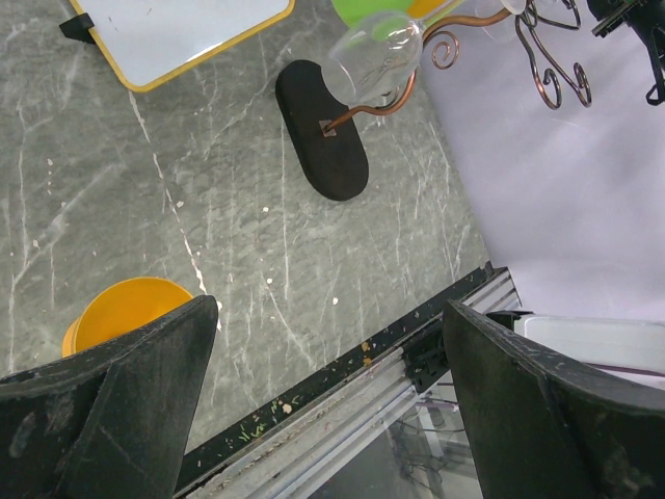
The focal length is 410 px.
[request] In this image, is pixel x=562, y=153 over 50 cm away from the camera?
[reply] Yes
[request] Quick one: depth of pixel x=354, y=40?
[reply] 37.9 cm
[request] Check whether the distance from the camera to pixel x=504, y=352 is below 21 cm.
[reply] Yes
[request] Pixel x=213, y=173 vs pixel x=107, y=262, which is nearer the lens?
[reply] Pixel x=107, y=262
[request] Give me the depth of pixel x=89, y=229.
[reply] 40.2 cm
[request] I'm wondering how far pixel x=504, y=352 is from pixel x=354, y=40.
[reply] 36.0 cm
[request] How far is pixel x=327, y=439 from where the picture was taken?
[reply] 52.1 cm
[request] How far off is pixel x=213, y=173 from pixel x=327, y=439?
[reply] 36.6 cm
